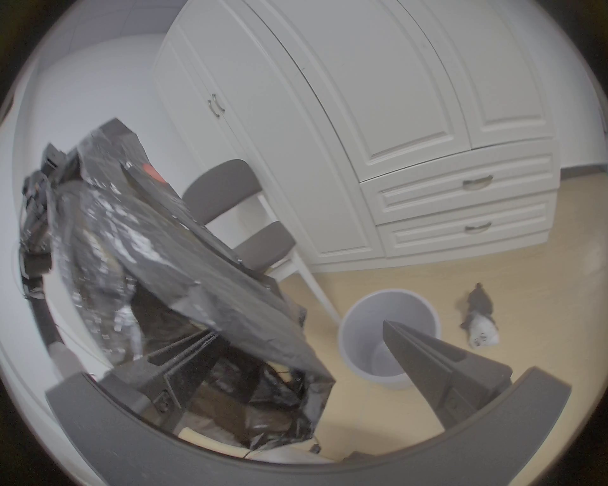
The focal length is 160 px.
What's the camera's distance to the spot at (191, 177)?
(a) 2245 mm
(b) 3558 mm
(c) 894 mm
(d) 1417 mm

c

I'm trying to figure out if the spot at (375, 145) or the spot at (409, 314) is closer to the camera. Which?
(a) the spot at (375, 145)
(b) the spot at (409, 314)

b

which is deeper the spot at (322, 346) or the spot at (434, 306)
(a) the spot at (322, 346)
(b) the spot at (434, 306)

a

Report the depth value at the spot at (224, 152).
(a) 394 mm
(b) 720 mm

b

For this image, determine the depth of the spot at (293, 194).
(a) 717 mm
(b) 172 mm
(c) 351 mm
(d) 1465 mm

a

